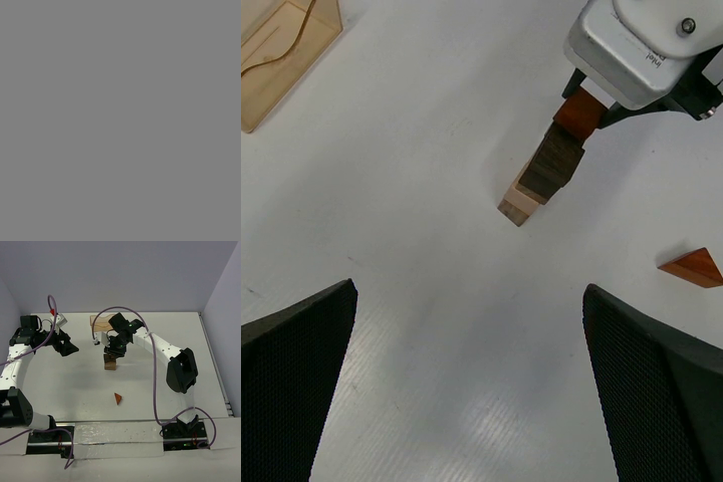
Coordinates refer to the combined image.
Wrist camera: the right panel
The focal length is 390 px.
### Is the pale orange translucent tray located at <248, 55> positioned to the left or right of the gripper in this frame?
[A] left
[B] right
[A] left

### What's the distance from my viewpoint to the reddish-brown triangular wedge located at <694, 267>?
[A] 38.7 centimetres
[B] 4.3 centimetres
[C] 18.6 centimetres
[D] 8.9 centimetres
[A] 38.7 centimetres

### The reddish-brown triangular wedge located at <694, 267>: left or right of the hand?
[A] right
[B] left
[A] right

